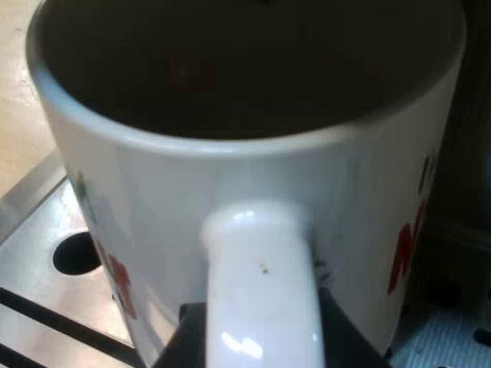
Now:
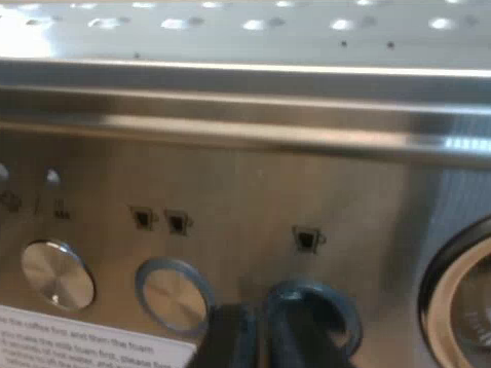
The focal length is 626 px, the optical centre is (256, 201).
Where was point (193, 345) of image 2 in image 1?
out of view
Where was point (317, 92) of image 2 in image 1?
out of view
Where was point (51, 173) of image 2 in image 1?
out of view
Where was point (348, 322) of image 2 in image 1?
out of view
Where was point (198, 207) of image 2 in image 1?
out of view
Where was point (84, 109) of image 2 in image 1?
out of view
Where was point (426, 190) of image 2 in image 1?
out of view
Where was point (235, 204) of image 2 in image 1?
out of view
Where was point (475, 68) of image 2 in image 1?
out of view
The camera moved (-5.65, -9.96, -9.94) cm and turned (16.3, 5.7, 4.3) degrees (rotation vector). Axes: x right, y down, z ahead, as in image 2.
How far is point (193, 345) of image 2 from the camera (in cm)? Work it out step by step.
Match in image 1: out of view, so can't triangulate
Estimated depth: about 13.9 cm
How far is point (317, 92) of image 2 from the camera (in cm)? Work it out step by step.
Match in image 1: out of view, so can't triangulate
Estimated depth: about 10.3 cm
